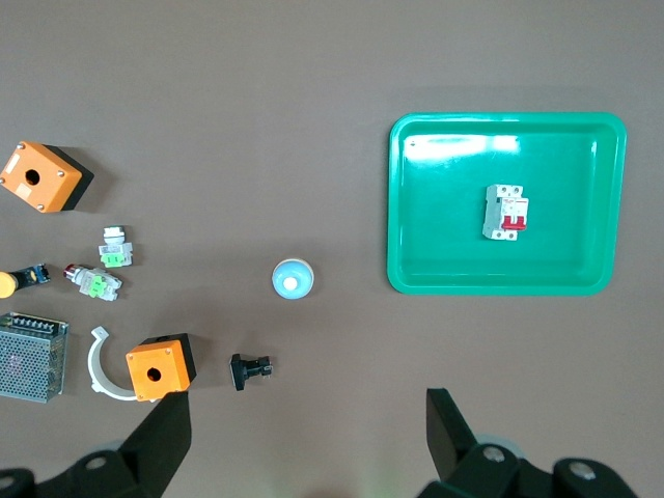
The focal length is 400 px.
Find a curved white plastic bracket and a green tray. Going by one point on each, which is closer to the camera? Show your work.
Curved white plastic bracket: pixel (102, 384), depth ~ 65.5 cm
Green tray: pixel (565, 156), depth ~ 59.3 cm
Compare the depths: 59.3 < 65.5
Closer: green tray
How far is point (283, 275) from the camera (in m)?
0.602
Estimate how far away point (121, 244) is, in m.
0.618
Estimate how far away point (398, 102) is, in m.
0.591
